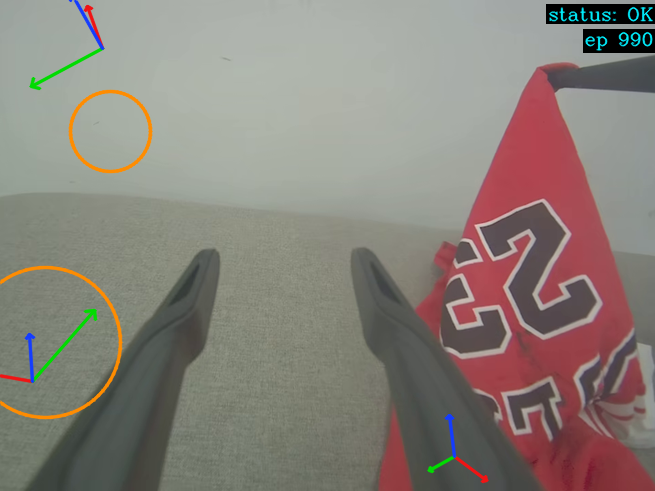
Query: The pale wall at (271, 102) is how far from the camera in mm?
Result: 512 mm
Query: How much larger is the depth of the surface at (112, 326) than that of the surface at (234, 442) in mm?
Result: 44 mm
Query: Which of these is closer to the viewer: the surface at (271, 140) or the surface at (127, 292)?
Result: The surface at (127, 292)
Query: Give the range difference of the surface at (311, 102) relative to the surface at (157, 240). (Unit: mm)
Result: 195 mm
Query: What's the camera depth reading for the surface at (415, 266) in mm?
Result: 362 mm
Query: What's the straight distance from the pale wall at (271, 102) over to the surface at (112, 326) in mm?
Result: 410 mm
